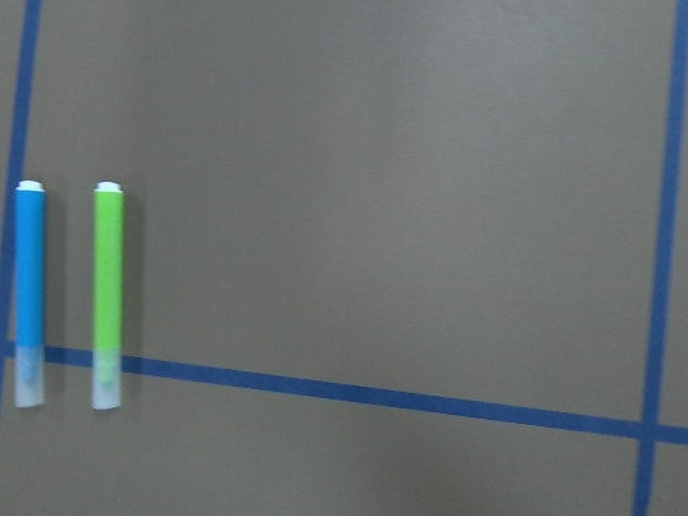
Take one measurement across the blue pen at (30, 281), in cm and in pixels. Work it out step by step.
Actual size ≈ 12.1 cm
Endpoints: (30, 181), (30, 406)
Size in the image = 406 − 181 = 225 px
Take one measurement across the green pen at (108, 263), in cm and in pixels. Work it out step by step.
Actual size ≈ 12.0 cm
Endpoints: (107, 407), (109, 182)
Size in the image = √((109 − 107)² + (407 − 182)²) = 225 px
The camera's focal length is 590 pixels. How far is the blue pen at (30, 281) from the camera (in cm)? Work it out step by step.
Distance = focal length × actual size / size in the image = 590 × 12.1 / 225 = 31.7 cm
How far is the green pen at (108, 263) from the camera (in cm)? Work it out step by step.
Distance = focal length × actual size / size in the image = 590 × 12.0 / 225 = 31.5 cm
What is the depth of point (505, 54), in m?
0.304
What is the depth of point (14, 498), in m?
0.319
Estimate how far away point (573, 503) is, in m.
0.303
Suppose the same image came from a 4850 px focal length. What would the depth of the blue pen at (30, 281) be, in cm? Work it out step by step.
Distance = focal length × actual size / size in the image = 4850 × 12.1 / 225 = 260.8 cm
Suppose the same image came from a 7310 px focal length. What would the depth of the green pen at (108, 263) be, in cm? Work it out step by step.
Distance = focal length × actual size / size in the image = 7310 × 12.0 / 225 = 389.9 cm
